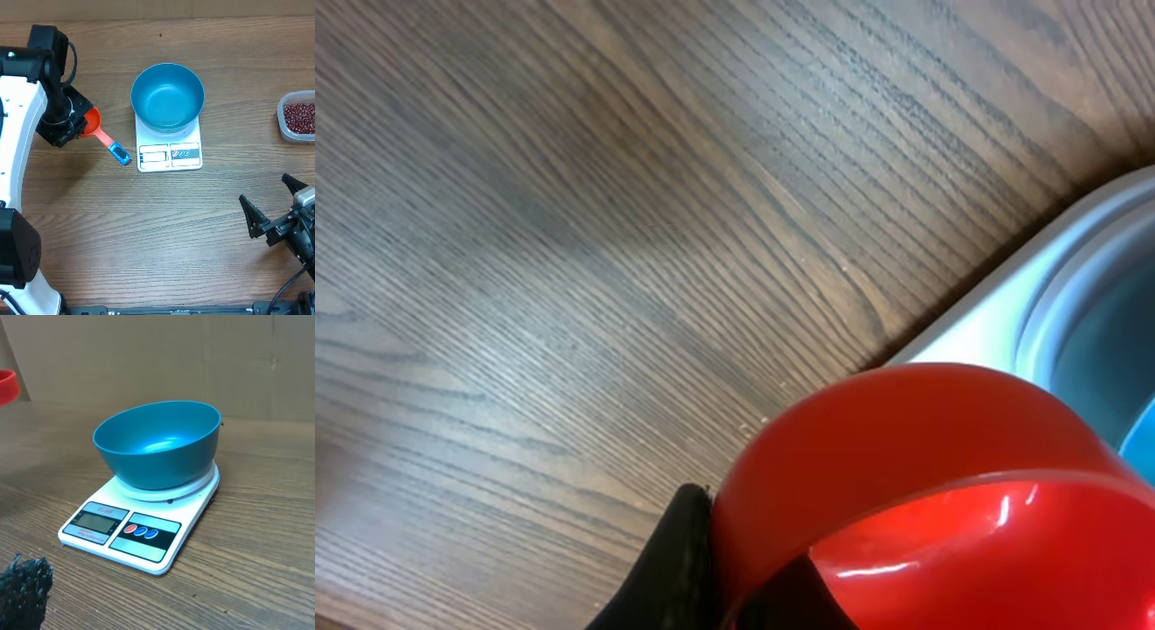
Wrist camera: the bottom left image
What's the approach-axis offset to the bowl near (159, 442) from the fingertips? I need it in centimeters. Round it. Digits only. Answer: 36
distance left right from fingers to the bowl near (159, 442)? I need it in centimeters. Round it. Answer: 5 to the left
